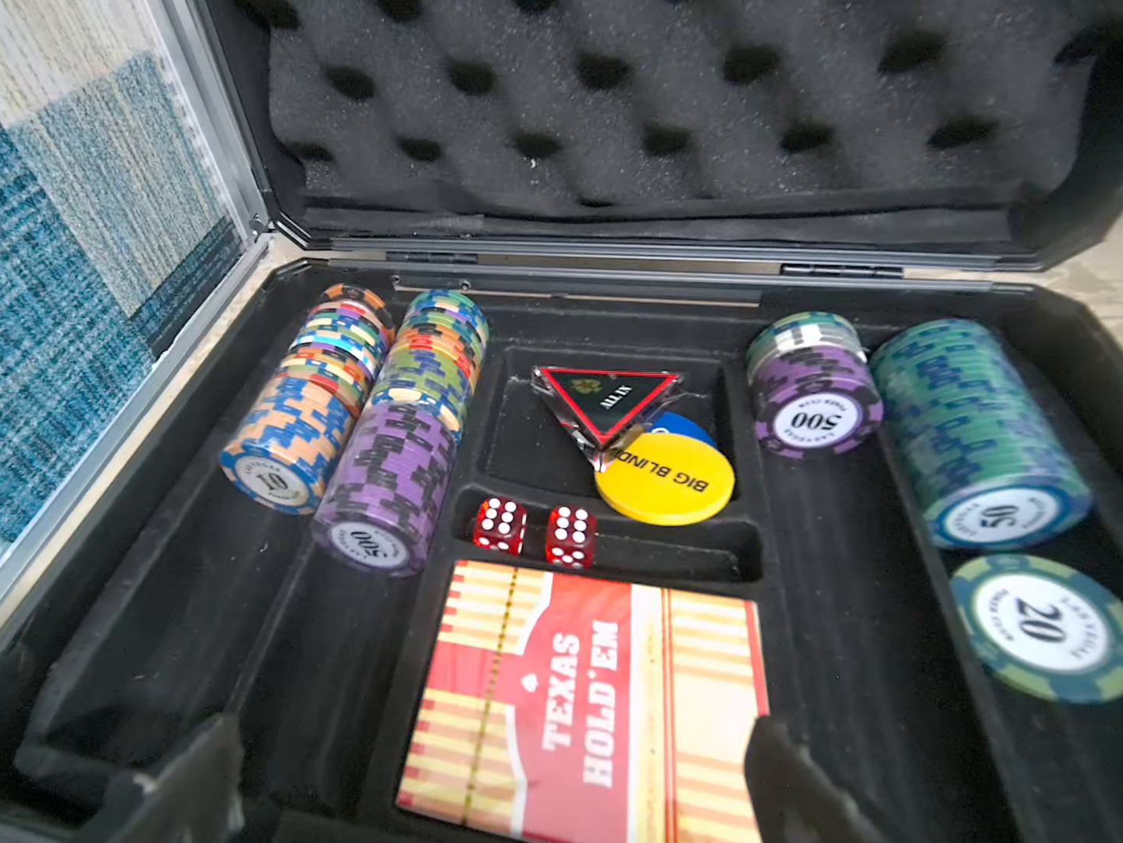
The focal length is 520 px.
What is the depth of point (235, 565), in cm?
19.0
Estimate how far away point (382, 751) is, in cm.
13.8
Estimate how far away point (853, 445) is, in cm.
18.6
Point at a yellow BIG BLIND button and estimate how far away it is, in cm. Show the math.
Position in the image: (664, 477)
Opposite edges: (613, 460), (728, 501)
Span in the image = √((728 - 613)² + (501 - 460)²) = 122 px
Real span ≈ 4.0 cm
Distance from the camera = focal length · real span / span in the image = 520 · 4.0 / 122 = 17.0 cm
